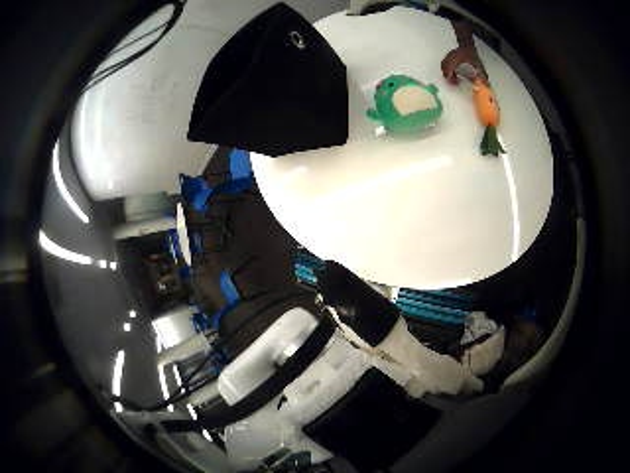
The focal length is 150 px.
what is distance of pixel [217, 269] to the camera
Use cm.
314.1 centimetres
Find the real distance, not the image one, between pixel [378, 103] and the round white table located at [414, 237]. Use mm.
280 millimetres
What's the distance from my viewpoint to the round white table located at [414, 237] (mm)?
277 millimetres
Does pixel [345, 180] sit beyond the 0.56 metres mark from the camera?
Nope
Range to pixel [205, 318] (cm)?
408.3 centimetres
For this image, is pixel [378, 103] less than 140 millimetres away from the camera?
Nope
